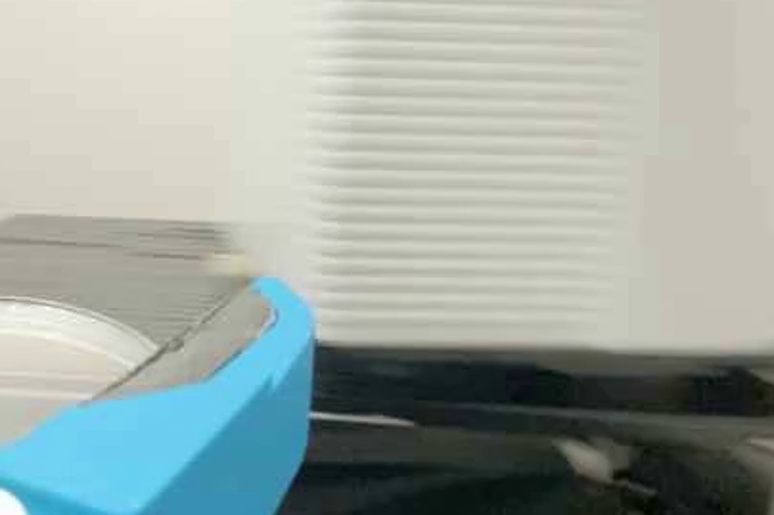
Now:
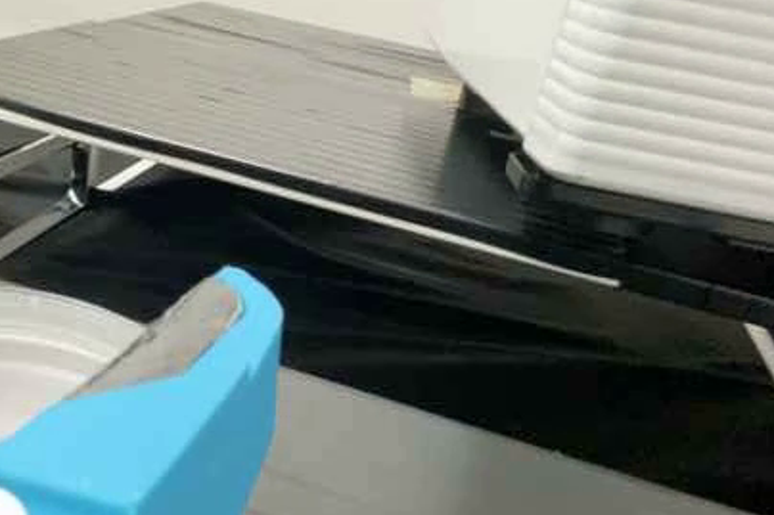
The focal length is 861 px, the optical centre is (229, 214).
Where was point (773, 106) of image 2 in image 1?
[466, 255]
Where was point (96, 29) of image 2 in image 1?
out of view
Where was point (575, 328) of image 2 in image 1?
[412, 456]
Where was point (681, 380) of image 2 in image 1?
[510, 485]
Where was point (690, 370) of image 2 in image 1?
[516, 473]
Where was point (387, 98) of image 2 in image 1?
[194, 280]
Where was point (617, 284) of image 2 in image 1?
[403, 422]
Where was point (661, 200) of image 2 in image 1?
[406, 346]
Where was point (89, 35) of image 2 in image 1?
out of view
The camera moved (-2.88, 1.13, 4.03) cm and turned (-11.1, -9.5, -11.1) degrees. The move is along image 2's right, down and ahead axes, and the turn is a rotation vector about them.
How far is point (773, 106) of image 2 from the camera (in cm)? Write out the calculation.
Same point in image 1: (466, 255)
Lens distortion: small
Without the rotation = (466, 255) rotated by (11.1, 9.5, 11.1) degrees = (633, 148)
Shift in x = 633 - 773 = -140 px
Pixels from centre = 633 - 229 = 404 px
Depth = (focal length * move right - pixels from centre * move ahead) / shift = (861 * (-2.88) - 404 * 4.03) / (-140) = (-2479.68 - 1628.12) / (-140) = -4107.8 / (-140) = 29.3 cm
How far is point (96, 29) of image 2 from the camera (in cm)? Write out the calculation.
Same point in image 1: out of view, so can't triangulate
Estimated depth ≈ 71.2 cm
